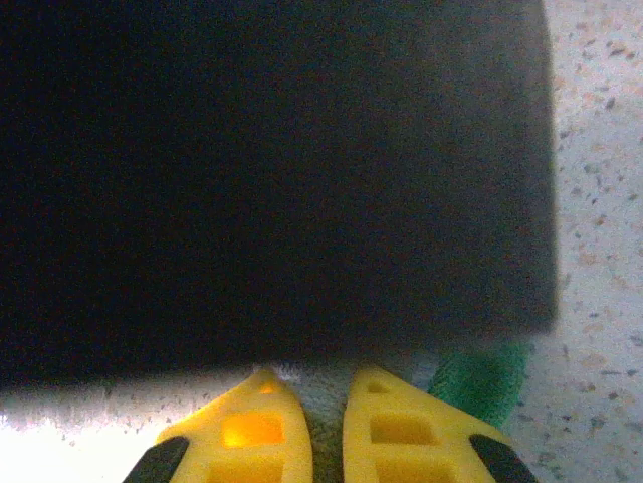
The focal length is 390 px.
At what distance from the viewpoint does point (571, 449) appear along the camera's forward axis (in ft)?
0.300

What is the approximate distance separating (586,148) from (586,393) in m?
0.069

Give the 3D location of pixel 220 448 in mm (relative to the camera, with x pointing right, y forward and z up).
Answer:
(-16, 60, -31)

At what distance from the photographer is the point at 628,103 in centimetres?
11.3

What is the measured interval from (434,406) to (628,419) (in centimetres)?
5.3

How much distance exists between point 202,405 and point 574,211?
5.50 inches

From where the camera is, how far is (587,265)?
10.3 cm

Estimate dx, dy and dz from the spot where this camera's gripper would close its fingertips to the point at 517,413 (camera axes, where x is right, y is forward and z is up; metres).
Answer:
(0.048, 0.006, -0.008)

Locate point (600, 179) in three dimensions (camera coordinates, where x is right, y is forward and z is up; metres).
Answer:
(0.078, 0.109, 0.019)

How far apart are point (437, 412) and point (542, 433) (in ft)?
0.148

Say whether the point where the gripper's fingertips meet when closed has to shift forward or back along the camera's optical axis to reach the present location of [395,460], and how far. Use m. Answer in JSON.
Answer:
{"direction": "back", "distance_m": 0.035}

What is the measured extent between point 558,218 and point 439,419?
75 millimetres

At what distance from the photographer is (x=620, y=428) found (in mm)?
89

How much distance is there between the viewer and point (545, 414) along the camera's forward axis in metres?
0.096

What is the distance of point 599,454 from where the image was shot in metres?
0.089

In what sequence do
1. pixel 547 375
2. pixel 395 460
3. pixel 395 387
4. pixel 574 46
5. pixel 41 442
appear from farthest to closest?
pixel 41 442 > pixel 574 46 > pixel 547 375 > pixel 395 387 > pixel 395 460

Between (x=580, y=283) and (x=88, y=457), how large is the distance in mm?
197

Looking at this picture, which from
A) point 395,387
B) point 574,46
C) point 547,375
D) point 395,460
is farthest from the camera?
point 574,46

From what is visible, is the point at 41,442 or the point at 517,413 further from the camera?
the point at 41,442

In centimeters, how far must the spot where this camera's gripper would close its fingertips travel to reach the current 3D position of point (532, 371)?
5.4

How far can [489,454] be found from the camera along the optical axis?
0.057 metres

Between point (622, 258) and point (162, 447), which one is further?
point (622, 258)

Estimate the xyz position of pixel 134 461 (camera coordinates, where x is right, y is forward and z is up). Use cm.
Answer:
(-7.4, 15.3, -8.5)

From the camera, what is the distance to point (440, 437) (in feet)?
0.205

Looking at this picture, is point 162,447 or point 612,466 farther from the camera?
point 612,466

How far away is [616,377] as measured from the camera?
0.092m

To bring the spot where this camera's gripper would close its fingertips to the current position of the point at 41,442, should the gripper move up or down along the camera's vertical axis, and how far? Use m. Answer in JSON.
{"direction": "down", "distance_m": 0.059}
